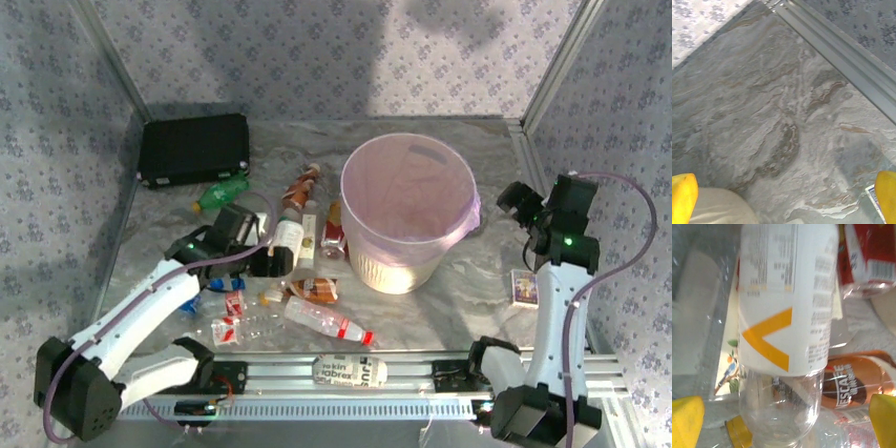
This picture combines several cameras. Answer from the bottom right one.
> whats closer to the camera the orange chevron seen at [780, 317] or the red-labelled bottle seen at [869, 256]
The orange chevron.
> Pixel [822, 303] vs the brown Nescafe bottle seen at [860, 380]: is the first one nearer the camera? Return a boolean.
True
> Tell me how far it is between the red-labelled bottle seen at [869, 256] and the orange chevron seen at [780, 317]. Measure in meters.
Around 0.128 meters.
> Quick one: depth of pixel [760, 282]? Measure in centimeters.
Around 10.6 centimeters.
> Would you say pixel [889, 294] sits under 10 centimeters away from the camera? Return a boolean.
False
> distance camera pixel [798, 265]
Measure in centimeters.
Around 10.1 centimeters.
